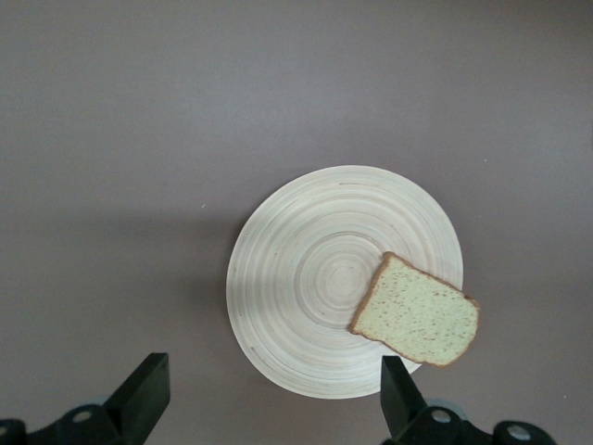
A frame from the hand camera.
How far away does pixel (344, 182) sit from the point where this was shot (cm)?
42.1cm

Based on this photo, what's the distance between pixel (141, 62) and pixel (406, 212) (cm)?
35.1cm

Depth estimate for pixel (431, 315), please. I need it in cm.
44.8cm

